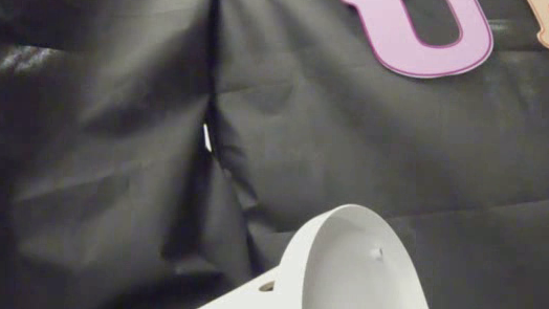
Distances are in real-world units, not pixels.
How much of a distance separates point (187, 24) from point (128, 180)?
1.407 ft

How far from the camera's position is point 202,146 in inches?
26.71

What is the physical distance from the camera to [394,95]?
0.681 metres

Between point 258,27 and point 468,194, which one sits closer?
point 468,194

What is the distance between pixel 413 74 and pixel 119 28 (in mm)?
596

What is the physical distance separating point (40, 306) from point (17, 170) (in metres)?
0.216

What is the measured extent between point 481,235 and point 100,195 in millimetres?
693

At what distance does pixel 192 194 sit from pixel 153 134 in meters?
0.142

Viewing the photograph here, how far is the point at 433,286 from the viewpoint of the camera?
0.604 meters

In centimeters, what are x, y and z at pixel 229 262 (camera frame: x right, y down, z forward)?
(-8.4, 22.2, 59.4)

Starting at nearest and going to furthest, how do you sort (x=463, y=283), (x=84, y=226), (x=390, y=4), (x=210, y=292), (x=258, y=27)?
(x=84, y=226) < (x=210, y=292) < (x=463, y=283) < (x=390, y=4) < (x=258, y=27)

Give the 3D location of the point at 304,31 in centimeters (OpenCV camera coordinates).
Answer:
(6.1, -33.6, 76.4)

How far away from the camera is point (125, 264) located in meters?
0.419

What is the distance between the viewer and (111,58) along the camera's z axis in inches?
21.98

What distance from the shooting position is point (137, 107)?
1.873ft

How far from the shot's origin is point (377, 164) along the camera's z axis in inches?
26.69

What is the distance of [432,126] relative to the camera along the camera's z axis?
647mm

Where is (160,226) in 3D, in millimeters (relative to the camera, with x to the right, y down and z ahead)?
(-177, 120, 500)

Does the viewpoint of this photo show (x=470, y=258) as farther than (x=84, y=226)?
Yes

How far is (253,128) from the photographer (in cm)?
77.0

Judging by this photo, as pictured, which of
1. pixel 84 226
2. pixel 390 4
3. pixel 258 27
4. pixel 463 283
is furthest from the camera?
pixel 258 27

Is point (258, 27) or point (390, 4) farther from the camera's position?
point (258, 27)

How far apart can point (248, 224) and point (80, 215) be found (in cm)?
38.7
